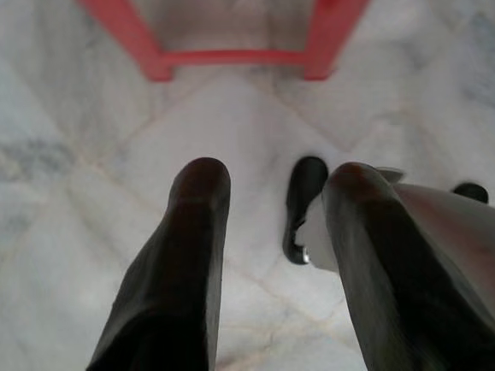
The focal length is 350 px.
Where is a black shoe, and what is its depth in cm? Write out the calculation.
Pixel: (309, 174)
Edges: (289, 261), (313, 157)
Span in the image = sqrt((313 - 289)**2 + (261 - 157)**2) = 107 px
True span ~ 19.9 cm
Distance from the camera = focal length * true span / span in the image = 350 * 19.9 / 107 = 65.1 cm
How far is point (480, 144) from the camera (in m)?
0.643
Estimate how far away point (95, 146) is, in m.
0.645
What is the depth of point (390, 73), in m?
0.631
